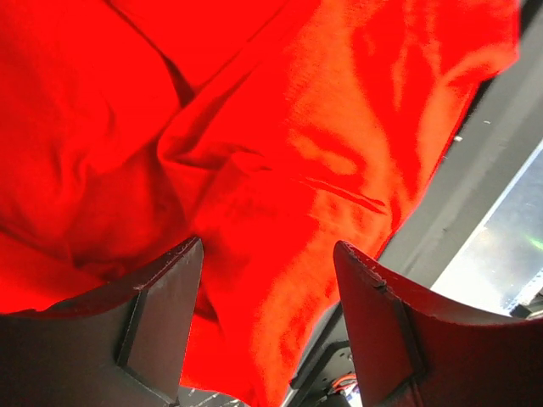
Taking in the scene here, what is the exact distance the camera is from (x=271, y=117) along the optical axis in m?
0.127

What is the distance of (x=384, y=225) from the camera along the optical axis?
8.47 inches

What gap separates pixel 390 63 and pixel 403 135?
4.6cm

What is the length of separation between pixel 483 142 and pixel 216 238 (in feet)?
0.739

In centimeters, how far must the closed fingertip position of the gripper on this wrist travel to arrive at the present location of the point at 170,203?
5.0

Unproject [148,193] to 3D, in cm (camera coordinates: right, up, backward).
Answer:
(-5.4, 0.6, -14.3)

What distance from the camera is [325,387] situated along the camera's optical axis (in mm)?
365

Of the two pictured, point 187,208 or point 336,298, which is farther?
point 336,298

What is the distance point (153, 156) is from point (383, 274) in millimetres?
98

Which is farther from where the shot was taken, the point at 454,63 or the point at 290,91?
the point at 454,63

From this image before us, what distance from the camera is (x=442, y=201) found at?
0.273 meters

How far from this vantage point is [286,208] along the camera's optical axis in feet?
0.480

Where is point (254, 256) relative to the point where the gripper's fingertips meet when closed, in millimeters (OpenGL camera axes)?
(-6, -4, -7)

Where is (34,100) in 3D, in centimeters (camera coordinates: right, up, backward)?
(-7.6, 3.4, -10.4)

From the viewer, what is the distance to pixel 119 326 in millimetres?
69

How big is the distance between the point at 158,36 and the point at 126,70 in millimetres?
16

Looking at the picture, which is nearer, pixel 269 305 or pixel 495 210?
pixel 269 305

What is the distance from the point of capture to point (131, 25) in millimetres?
106

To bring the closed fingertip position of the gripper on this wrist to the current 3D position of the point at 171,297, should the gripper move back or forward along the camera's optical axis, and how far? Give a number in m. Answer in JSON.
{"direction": "back", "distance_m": 0.044}

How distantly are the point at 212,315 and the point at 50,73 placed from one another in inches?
5.44

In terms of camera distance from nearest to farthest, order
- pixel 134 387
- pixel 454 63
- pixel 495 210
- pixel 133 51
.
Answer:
1. pixel 134 387
2. pixel 133 51
3. pixel 454 63
4. pixel 495 210

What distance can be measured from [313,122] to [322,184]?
33 millimetres

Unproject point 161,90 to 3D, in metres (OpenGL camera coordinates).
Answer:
(-0.040, 0.042, -0.119)

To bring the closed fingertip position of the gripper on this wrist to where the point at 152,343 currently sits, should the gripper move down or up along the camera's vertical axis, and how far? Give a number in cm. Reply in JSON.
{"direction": "down", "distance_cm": 1.8}

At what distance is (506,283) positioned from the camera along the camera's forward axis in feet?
1.631

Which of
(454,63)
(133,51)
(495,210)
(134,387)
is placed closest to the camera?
(134,387)

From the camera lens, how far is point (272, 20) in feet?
0.372
